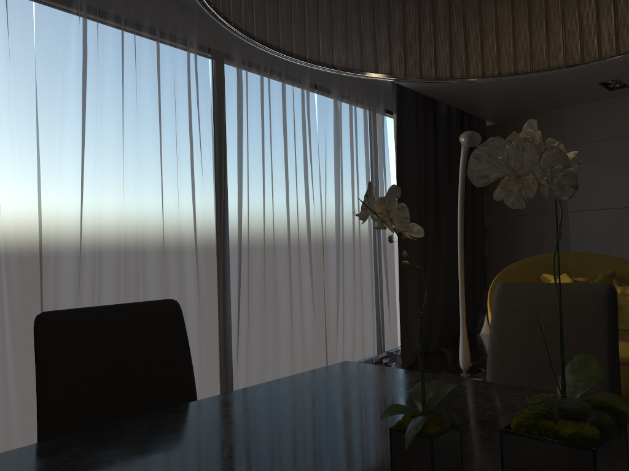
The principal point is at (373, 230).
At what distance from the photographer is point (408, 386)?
1.27 m

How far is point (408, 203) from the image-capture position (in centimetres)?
501

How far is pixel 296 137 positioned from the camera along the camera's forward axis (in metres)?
4.34

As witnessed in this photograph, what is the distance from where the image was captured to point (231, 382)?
365cm

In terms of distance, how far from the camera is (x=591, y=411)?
0.59m

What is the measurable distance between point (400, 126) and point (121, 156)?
8.63 feet

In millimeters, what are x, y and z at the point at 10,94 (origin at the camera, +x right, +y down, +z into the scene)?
(-1755, -656, 2613)

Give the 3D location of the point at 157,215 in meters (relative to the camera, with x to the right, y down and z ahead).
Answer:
(-1.29, -0.09, 3.23)

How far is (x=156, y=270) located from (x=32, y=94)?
1135 millimetres

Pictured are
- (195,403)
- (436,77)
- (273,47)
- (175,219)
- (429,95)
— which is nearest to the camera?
(273,47)

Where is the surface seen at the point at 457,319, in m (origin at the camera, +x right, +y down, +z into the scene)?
(0.90, 0.97, 5.86)

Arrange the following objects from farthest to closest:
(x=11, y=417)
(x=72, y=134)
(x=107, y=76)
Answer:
(x=107, y=76) → (x=72, y=134) → (x=11, y=417)

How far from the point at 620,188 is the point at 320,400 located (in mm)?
4948

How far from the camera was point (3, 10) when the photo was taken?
2603 mm

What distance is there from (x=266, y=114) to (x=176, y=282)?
1.46 metres

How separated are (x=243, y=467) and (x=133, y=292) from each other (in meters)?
2.57

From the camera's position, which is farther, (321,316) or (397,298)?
(397,298)

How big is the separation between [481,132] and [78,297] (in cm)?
484

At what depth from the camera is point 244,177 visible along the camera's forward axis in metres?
3.85

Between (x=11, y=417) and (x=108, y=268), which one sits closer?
(x=11, y=417)

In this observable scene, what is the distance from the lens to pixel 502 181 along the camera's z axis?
0.48 m

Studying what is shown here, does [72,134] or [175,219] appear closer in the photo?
[72,134]

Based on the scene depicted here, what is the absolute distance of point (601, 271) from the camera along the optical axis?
428 centimetres
